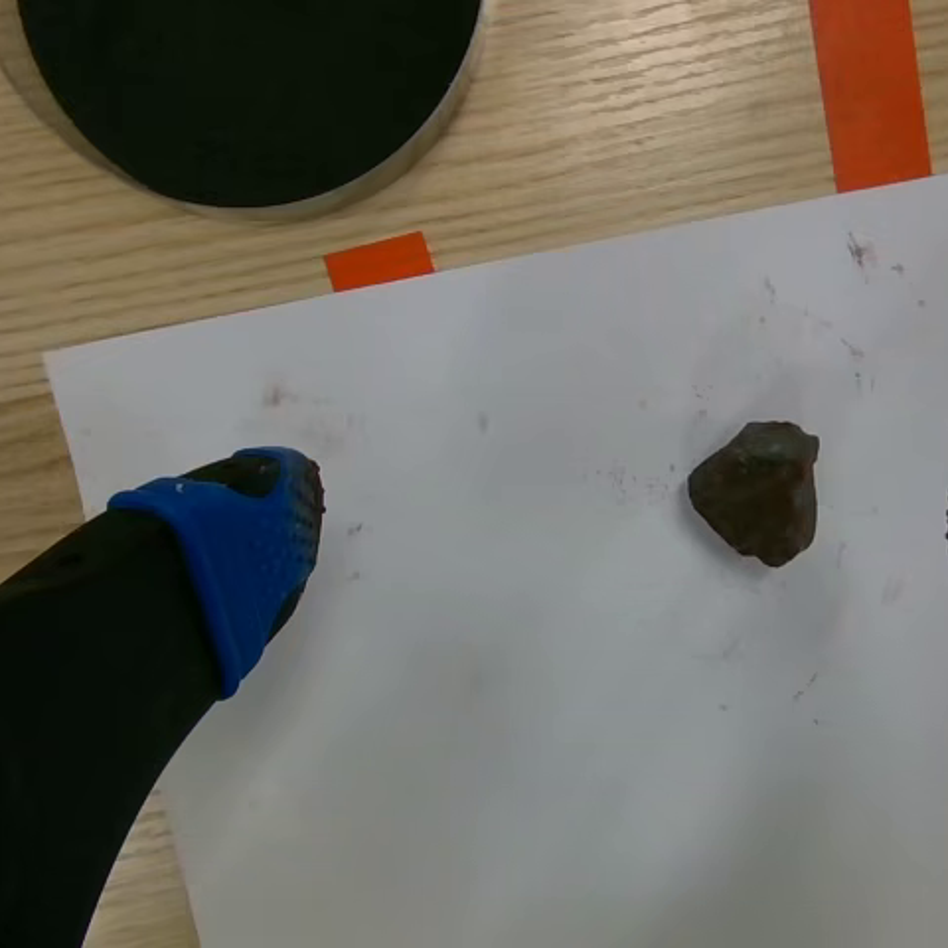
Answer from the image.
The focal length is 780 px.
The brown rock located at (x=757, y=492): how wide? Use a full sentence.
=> Width-wise, the brown rock located at (x=757, y=492) comes in at 2.6cm.
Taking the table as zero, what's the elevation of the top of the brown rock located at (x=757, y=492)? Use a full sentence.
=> The top of the brown rock located at (x=757, y=492) is 2.0cm above the table.
